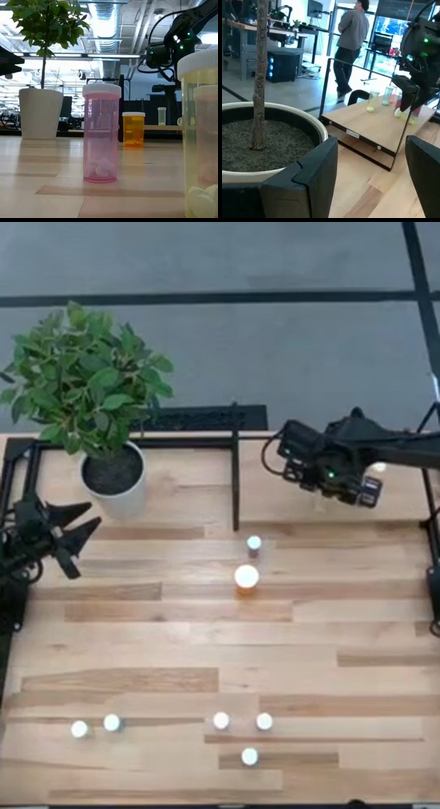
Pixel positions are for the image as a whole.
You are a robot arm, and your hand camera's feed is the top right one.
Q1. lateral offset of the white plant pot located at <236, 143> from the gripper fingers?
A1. 4.8 in to the left

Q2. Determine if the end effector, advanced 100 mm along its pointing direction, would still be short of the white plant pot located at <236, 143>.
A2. no

